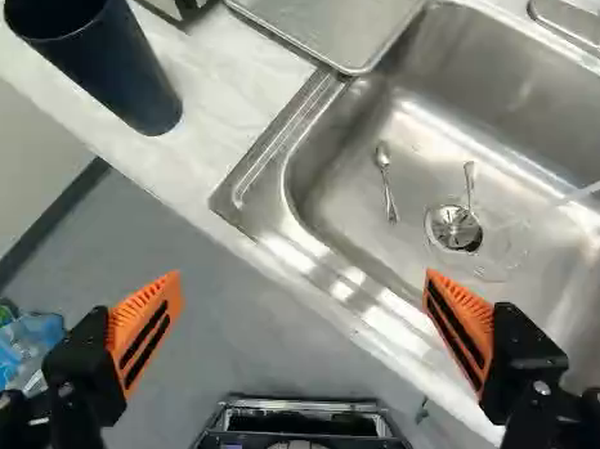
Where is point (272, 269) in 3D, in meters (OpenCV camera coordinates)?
(-0.032, 0.052, 0.356)

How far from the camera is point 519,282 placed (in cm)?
54.9

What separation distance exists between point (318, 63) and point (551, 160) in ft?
1.478

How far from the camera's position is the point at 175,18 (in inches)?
16.39

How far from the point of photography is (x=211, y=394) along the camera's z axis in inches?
44.92

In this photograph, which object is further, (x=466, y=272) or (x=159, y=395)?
(x=159, y=395)

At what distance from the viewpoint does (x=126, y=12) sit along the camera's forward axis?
0.242m

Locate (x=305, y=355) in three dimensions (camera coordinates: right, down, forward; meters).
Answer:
(0.020, 0.481, 1.156)

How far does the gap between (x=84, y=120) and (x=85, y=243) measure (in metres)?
1.054

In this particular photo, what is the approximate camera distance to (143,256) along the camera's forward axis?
4.041ft

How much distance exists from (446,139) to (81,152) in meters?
1.291

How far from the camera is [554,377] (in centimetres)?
11.1

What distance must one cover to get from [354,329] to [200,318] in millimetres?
982

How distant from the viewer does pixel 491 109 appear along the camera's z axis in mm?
524

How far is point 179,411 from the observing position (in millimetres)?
1134

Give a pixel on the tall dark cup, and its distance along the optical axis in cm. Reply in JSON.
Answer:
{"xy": [107, 54], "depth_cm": 24.5}

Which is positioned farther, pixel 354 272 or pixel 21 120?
pixel 21 120
